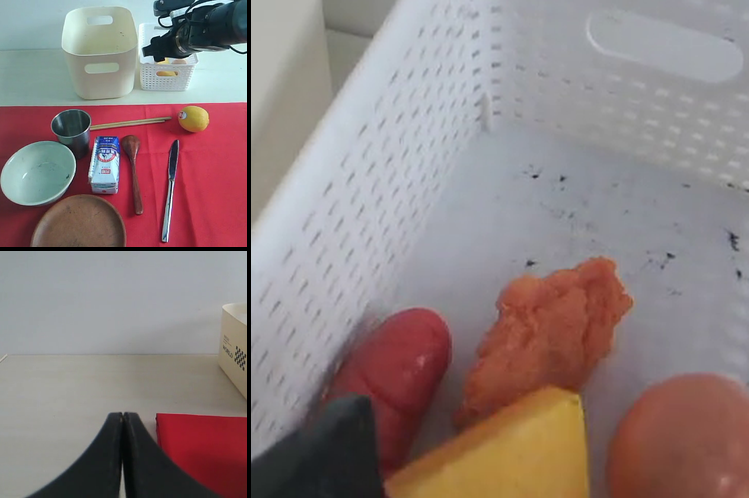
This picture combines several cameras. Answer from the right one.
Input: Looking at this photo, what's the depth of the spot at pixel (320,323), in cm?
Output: The spot at pixel (320,323) is at a depth of 20 cm.
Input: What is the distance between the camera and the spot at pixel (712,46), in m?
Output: From where the picture was taken, the spot at pixel (712,46) is about 0.24 m away.
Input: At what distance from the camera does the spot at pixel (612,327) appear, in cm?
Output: Relative to the camera, the spot at pixel (612,327) sits at a depth of 22 cm.
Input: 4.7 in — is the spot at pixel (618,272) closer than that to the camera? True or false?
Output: false
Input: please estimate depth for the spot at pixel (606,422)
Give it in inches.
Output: The estimated depth of the spot at pixel (606,422) from the camera is 9 in.
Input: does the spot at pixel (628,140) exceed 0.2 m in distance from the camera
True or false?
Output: true
